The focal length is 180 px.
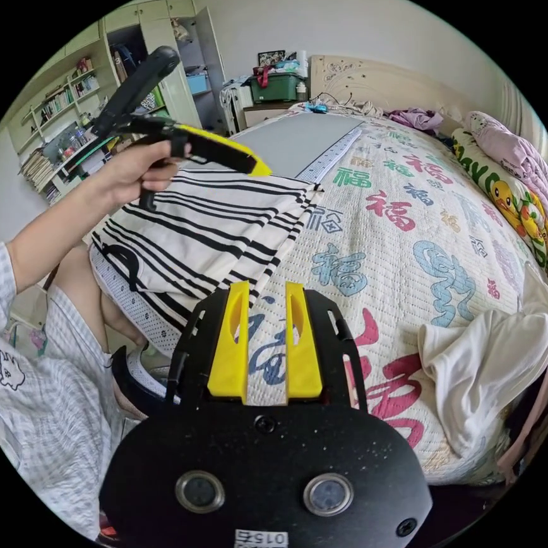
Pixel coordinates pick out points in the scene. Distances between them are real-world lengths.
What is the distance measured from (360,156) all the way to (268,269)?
2.291ft

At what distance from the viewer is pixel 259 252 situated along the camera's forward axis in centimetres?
38.1

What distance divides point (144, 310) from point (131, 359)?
1.374ft

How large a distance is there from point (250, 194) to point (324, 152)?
1.532 ft

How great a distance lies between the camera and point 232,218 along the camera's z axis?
40.6 centimetres

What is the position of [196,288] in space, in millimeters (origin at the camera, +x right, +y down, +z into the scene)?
(-150, 27, 322)

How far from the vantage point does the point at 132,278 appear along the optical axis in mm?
344

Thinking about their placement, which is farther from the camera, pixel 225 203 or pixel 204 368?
pixel 225 203

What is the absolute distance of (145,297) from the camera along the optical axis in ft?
1.107

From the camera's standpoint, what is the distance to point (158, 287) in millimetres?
322

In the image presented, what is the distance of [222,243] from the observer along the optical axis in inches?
14.49

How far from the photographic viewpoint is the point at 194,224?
1.345ft

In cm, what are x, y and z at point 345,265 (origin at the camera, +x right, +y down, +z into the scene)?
(14.2, -1.8, 34.2)

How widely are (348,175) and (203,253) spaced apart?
1.773 ft

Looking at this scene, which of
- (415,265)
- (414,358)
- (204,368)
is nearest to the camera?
(204,368)

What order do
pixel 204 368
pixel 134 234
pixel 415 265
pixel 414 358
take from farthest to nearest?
pixel 134 234 > pixel 415 265 > pixel 414 358 > pixel 204 368

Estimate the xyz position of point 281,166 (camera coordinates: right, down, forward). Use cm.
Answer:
(3.0, -39.3, 59.1)

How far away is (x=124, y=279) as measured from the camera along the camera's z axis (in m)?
0.374

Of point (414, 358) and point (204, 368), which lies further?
point (414, 358)

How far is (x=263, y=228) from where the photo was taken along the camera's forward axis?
411 millimetres

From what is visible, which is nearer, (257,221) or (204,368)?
(204,368)

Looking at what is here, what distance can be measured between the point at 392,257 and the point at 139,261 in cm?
58.8

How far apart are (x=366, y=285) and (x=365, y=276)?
20 mm
